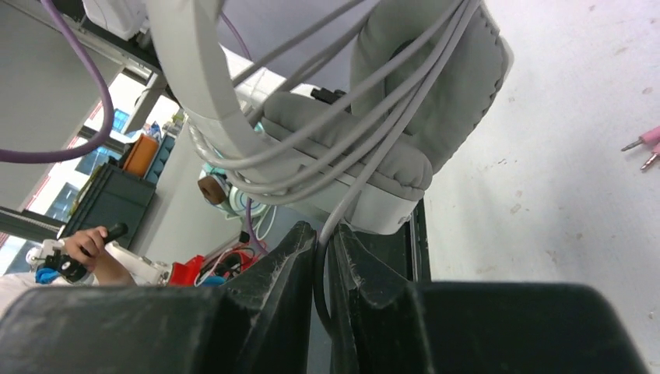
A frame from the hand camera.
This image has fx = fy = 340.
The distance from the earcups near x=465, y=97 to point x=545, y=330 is 173 millimeters.
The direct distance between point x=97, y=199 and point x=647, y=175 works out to 2668 millimeters.
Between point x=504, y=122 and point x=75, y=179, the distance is 2976 millimeters.
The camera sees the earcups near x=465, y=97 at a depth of 183 millimeters.
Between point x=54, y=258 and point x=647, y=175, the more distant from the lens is point x=54, y=258.
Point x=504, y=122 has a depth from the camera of 393 millimeters.
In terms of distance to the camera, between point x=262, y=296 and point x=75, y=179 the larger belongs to point x=75, y=179.
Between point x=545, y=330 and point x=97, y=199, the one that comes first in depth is point x=545, y=330.
